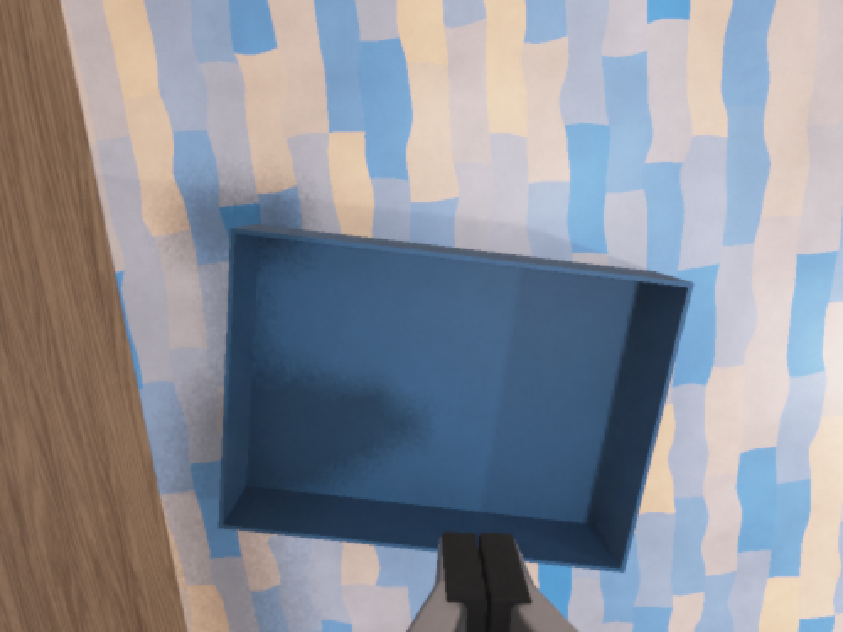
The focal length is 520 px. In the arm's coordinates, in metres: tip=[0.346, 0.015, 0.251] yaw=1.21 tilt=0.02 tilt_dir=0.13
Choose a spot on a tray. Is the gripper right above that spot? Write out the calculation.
Tray: pixel (440, 393)
Where the gripper would land: (445, 380)
Gap right in the picture ≈ -0.002 m
Gap up in the picture ≈ -0.008 m
Picture right, in the arm's axes = (cos(yaw), sin(yaw)) = (cos(1.21), sin(1.21)) = (0.353, 0.936)
Picture up, in the arm's axes = (-sin(yaw), cos(yaw)) = (-0.936, 0.353)
Move = gap right × picture right + gap up × picture up = -0.002 × (0.353, 0.936) + (-0.008) × (-0.936, 0.353) = (0.007, -0.005) m
Goal = tip + move = (0.346, 0.015) + (0.007, -0.005) = (0.353, 0.010) m
Distance to move = √(0.007² + (-0.005)²) = 0.009 m
Lined up (within 0.02 m)? 0.009 < 0.02, so yes
